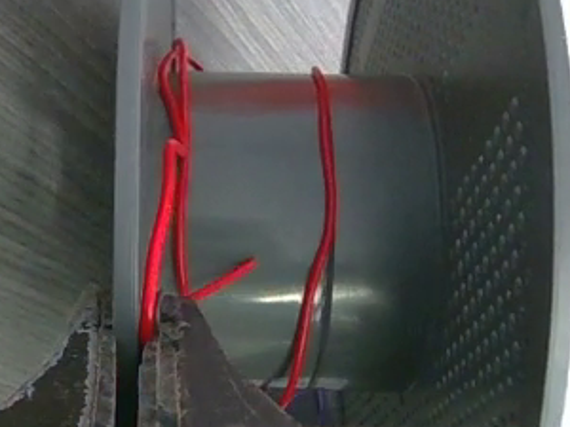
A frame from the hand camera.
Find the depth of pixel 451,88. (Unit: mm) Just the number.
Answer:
200
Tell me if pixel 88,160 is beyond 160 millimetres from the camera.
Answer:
yes
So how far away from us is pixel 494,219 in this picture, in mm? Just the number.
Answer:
172
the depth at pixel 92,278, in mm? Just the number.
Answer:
279
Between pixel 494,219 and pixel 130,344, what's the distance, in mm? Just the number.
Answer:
87
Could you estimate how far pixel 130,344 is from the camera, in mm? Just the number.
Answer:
116
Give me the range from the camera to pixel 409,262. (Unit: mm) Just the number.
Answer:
200
